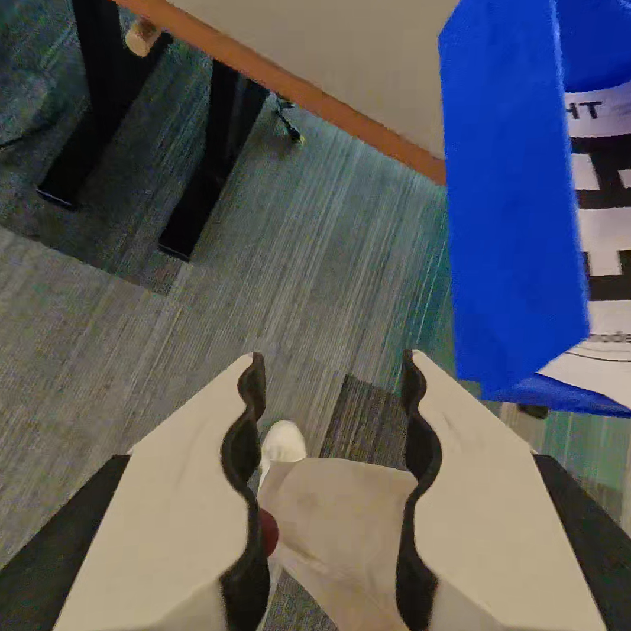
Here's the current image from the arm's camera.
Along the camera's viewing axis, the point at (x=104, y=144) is 123.0 centimeters out.
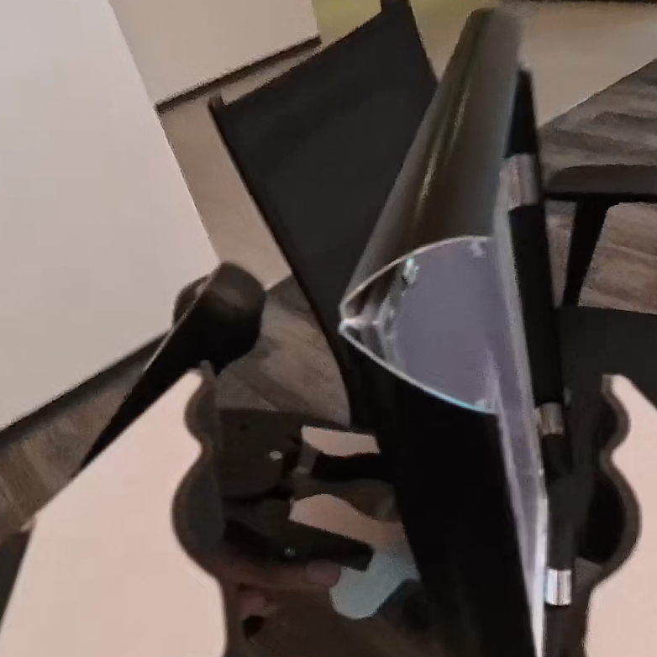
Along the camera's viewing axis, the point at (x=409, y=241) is 12.4 centimeters out.
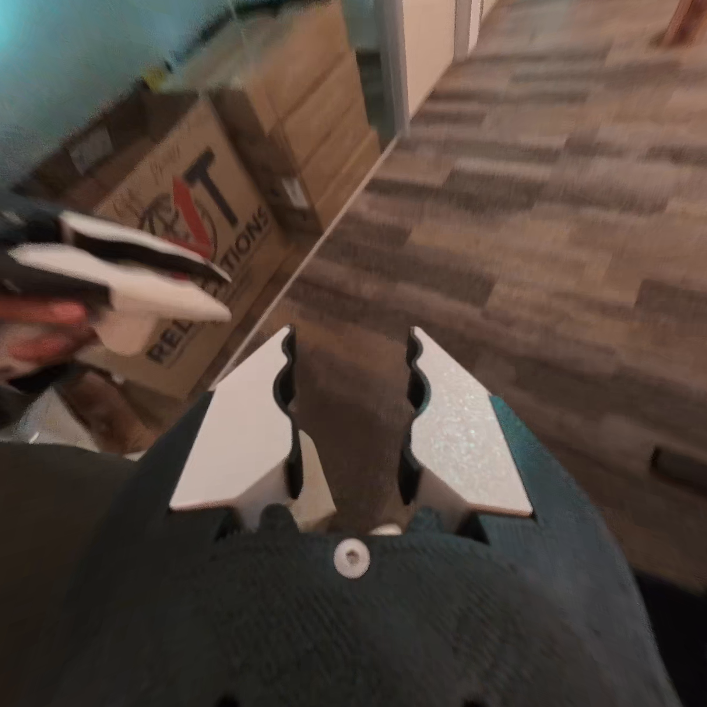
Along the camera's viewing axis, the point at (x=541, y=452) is 7.3 centimeters out.
